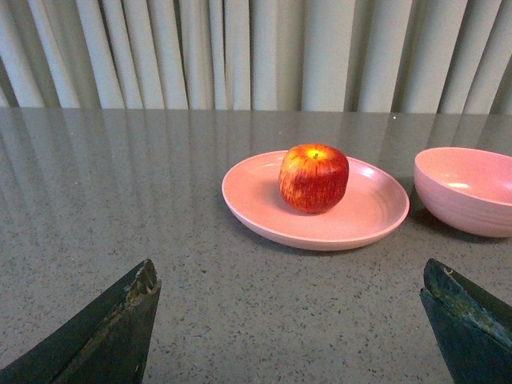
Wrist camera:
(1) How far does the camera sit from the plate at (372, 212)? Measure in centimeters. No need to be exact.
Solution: 34 centimeters
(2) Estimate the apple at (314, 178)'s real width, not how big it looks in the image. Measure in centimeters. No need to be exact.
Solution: 7 centimeters
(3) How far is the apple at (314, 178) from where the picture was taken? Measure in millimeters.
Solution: 299 millimeters
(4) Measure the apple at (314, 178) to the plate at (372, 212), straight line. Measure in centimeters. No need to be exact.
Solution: 9 centimeters
